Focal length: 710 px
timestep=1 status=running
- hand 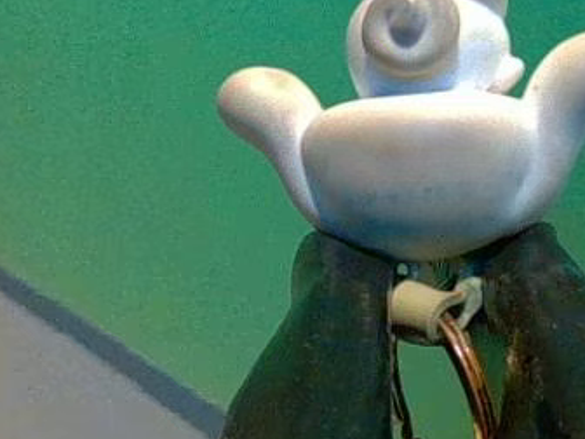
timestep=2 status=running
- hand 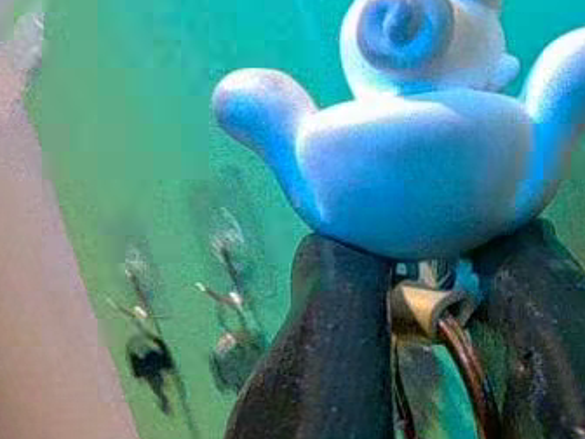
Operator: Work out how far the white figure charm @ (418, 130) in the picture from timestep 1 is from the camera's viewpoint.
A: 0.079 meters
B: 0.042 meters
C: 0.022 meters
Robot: A
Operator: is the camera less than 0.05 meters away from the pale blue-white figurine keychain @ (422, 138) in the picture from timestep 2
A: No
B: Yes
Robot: A
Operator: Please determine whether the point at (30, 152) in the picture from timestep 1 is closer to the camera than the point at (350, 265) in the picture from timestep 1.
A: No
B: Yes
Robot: A
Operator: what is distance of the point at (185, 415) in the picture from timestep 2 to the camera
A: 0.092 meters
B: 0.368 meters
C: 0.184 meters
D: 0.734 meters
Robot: B
